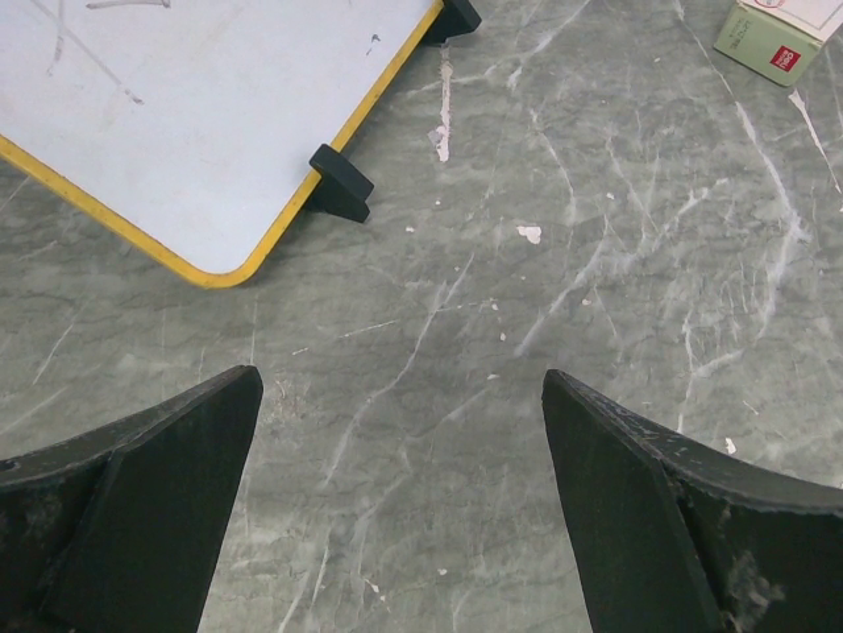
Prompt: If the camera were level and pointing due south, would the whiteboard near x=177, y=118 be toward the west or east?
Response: east

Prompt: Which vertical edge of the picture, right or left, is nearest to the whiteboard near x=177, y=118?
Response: left

